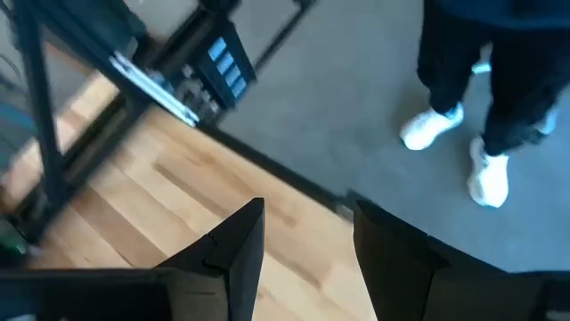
Compare the depth of the spot at pixel (263, 51) and the spot at pixel (199, 234); which is closer to the camera? Answer: spot at pixel (199, 234)
I want to know how far the spot at pixel (444, 210) is from the camera. [cm] Roughly is fine. Just the number. Answer: 119
How far is the spot at pixel (444, 210) located from the spot at pixel (22, 158)? [cm] Roughly is fine. Just the number. Answer: 135
